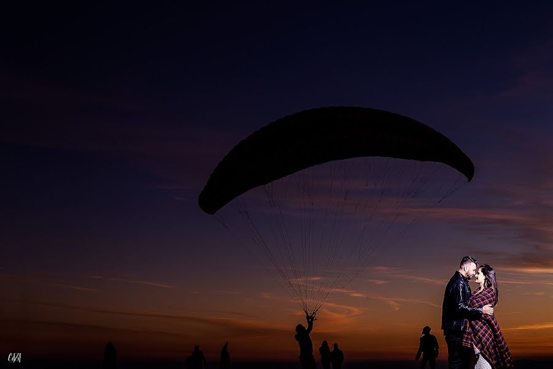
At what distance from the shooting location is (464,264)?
1323 cm

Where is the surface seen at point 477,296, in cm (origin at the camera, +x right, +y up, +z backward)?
(398, -221, -1302)

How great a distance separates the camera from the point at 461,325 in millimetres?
13148

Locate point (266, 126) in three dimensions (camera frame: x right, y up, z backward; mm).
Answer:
(-290, 1751, -20062)

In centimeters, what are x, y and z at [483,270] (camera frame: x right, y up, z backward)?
(415, -173, -1320)

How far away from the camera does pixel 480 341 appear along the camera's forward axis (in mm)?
12922

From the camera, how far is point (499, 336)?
12867 millimetres

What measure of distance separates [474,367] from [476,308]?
3.81ft

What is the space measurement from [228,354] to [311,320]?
12.6m

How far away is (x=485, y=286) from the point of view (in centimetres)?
1312

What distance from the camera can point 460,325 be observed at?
13.2 metres

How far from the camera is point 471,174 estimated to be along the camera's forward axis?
71.2 ft

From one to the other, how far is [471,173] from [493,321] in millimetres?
9515

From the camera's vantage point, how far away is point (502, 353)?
12.8 m

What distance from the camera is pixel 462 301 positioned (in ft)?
42.8
